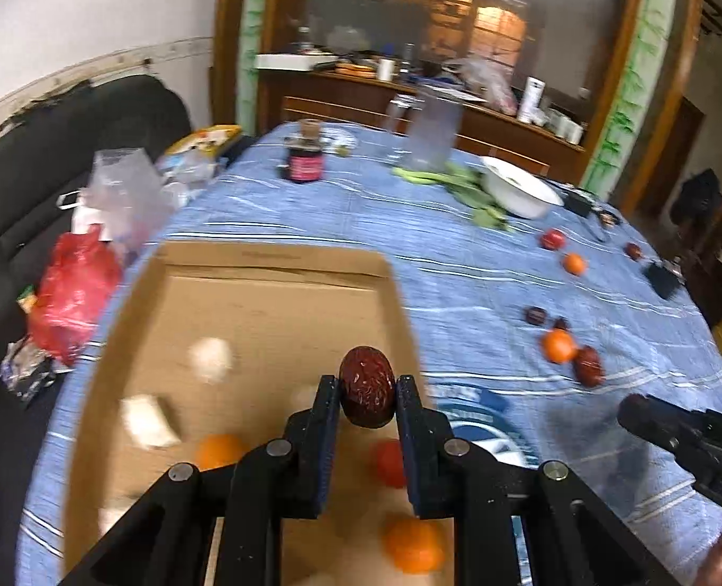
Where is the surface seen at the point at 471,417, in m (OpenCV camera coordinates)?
(0.081, 0.091, 0.217)

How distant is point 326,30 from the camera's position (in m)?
0.998

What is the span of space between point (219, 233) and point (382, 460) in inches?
10.30

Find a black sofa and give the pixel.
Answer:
[25, 198]

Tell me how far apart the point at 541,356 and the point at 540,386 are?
35 mm

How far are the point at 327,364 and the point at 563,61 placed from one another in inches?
50.44

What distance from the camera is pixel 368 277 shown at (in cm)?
29.0

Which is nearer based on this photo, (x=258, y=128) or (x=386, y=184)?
(x=386, y=184)

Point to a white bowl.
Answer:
(520,188)

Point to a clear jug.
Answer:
(433, 129)

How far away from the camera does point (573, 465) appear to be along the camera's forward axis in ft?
0.621

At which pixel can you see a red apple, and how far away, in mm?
(553, 238), 418 mm

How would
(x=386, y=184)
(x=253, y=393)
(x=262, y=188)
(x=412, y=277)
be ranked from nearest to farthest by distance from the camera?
(x=253, y=393) < (x=412, y=277) < (x=262, y=188) < (x=386, y=184)

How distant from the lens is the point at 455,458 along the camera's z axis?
6.8 cm

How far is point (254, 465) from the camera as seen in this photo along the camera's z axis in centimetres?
6.7

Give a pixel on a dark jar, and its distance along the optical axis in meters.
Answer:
(306, 161), 0.417 meters

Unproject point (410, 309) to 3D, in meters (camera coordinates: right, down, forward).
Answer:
(0.045, 0.015, 0.291)

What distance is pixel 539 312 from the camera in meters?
0.297

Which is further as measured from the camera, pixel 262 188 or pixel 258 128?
pixel 258 128

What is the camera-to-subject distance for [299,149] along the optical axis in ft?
1.338

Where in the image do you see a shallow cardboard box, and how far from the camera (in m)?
(263, 309), 0.256 m

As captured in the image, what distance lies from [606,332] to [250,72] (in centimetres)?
154.2

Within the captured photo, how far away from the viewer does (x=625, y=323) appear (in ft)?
1.082
